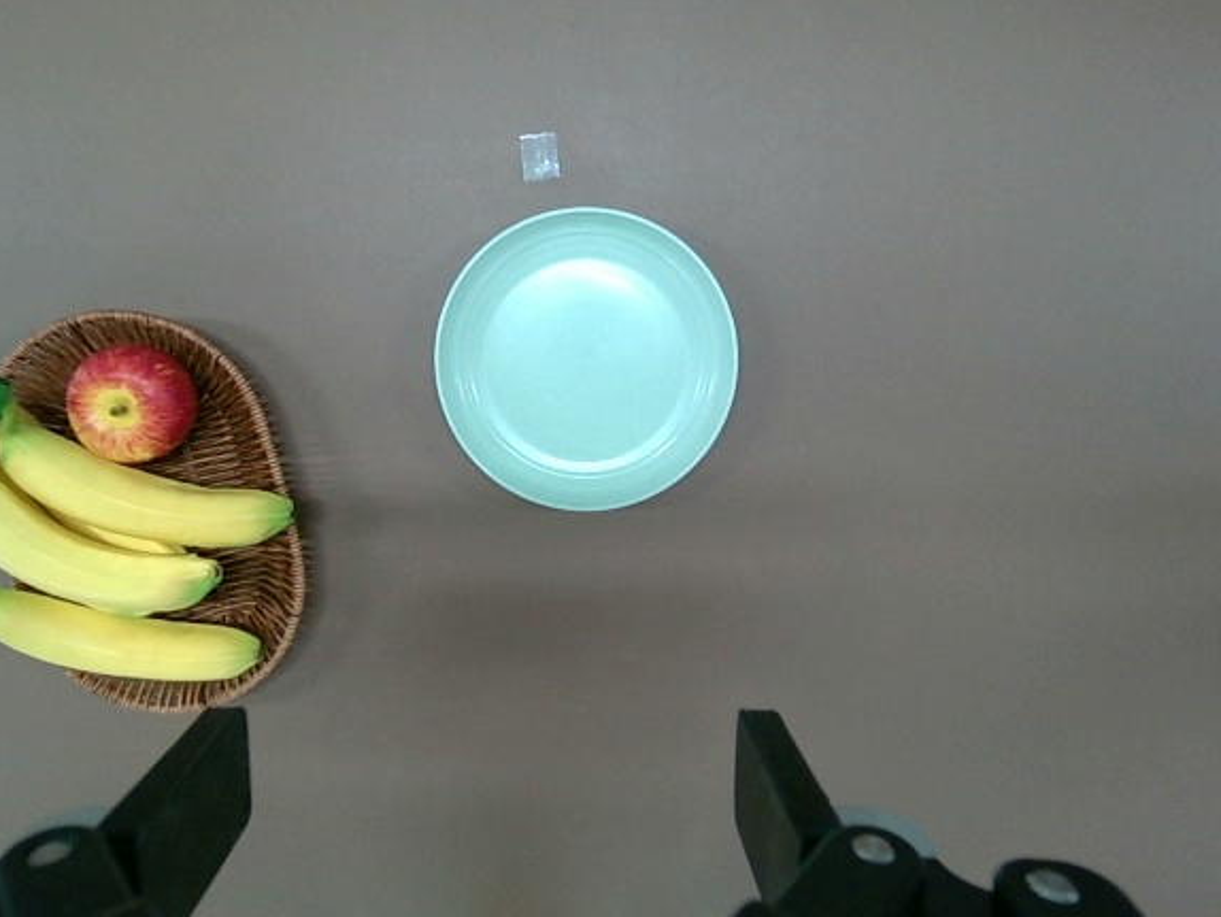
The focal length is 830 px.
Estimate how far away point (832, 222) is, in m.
0.544
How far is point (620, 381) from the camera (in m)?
0.557
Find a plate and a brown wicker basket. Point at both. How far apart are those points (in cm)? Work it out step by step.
Plate: at (586, 332), depth ~ 55.4 cm
Brown wicker basket: at (230, 449), depth ~ 56.5 cm
Gap across the image ~ 25.6 cm
Depth gap = 56.5 - 55.4 = 1.1 cm
Total distance = sqrt(gap across the image**2 + depth gap**2) = sqrt(25.6**2 + 1.1**2) = 25.6 cm
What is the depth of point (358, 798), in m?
0.607
